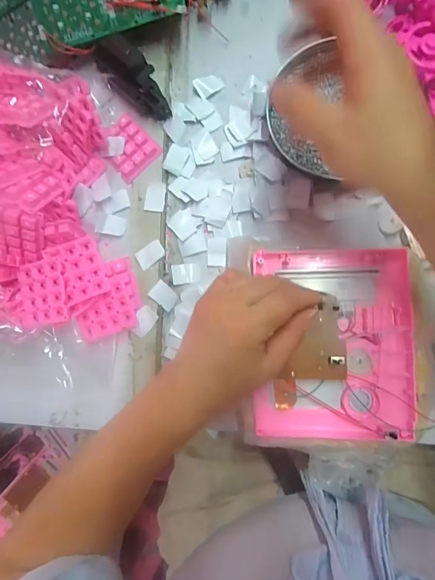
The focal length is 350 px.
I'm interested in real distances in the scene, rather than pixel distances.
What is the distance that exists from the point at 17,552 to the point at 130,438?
0.118 m

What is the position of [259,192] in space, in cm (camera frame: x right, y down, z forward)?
(4.2, -9.8, 35.4)

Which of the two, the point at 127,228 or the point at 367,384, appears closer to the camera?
the point at 367,384

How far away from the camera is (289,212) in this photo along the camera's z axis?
357mm

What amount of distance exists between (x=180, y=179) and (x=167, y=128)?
5.4 centimetres

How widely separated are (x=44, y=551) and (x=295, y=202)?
0.368 meters

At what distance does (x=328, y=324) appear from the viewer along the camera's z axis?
309 mm

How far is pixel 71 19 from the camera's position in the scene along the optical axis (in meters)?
0.341

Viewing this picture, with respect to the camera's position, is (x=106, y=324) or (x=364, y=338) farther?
(x=106, y=324)

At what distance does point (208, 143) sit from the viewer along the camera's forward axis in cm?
37.1

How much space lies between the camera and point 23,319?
333mm

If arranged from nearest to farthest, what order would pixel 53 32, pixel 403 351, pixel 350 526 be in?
pixel 350 526, pixel 403 351, pixel 53 32

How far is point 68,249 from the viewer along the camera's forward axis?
1.109ft

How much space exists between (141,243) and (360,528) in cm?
30.8

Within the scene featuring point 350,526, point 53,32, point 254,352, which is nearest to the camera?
point 254,352

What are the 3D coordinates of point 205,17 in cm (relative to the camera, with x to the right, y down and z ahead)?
(-1.3, -29.1, 37.7)

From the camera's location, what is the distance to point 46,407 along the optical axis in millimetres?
361

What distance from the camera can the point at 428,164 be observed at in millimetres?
193

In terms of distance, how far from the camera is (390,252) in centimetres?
30.1

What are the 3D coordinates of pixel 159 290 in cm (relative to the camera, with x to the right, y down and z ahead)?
(-5.9, 0.0, 35.1)

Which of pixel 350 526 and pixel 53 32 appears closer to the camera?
pixel 350 526

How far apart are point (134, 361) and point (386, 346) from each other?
239mm

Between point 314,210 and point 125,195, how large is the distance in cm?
19.6
